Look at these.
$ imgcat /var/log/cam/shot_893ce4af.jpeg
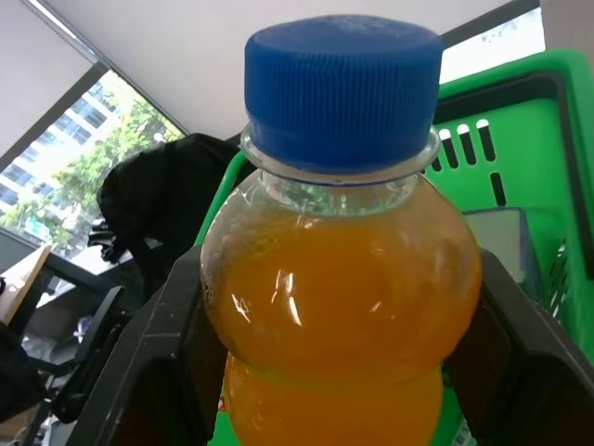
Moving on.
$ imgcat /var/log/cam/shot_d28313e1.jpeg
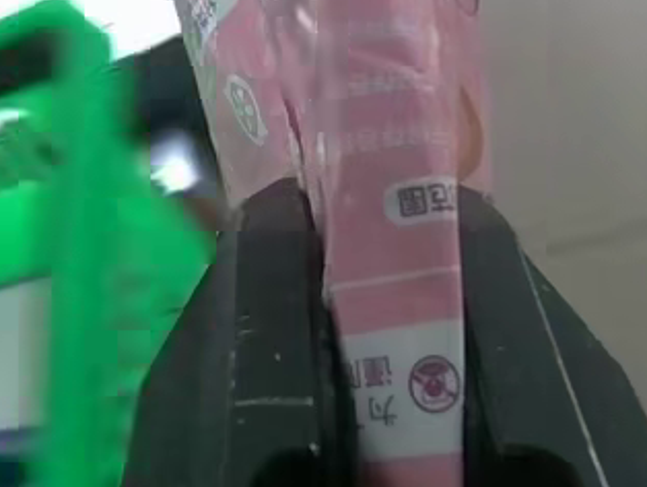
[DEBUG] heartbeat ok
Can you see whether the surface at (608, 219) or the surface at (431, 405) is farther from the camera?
the surface at (608, 219)
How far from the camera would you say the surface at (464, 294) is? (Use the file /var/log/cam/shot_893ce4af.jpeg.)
approximately 67 mm
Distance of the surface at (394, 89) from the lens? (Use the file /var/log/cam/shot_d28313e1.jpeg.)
approximately 67 mm
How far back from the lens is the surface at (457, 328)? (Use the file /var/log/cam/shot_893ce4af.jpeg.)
approximately 68 mm
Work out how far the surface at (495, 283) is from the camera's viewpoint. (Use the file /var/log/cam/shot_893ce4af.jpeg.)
approximately 69 mm
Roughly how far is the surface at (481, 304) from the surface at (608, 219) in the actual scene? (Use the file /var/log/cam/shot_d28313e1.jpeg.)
approximately 258 mm
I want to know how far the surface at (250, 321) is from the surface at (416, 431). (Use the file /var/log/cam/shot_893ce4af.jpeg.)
approximately 46 mm
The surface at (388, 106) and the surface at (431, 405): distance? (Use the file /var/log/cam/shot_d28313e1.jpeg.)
approximately 24 mm
